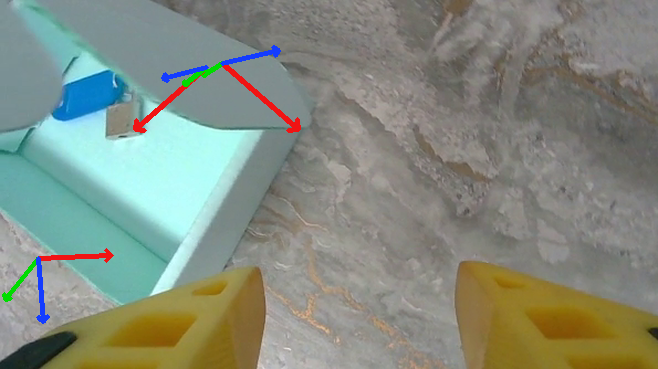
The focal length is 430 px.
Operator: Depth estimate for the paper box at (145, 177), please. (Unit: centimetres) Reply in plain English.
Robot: The depth is 21.7 cm.
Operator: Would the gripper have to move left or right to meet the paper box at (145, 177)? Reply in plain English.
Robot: Looks like left.
